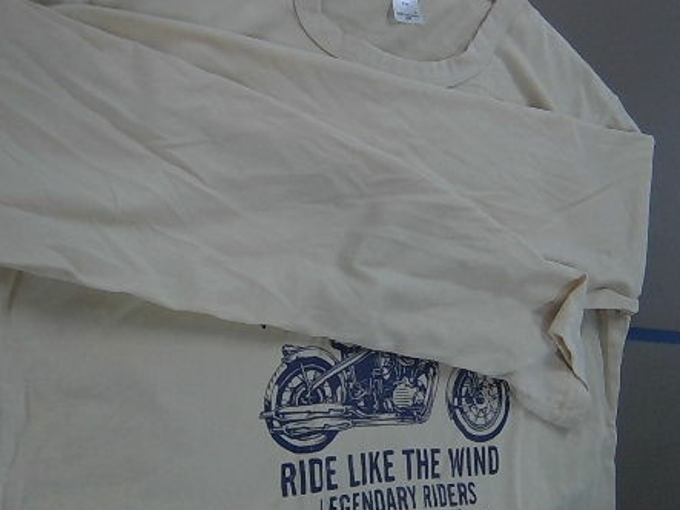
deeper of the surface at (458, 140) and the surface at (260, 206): the surface at (458, 140)
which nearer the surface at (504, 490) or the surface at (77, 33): the surface at (77, 33)
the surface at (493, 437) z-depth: 447 millimetres
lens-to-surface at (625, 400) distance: 523 millimetres
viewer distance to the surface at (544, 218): 491 millimetres
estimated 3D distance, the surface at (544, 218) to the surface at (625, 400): 150 millimetres
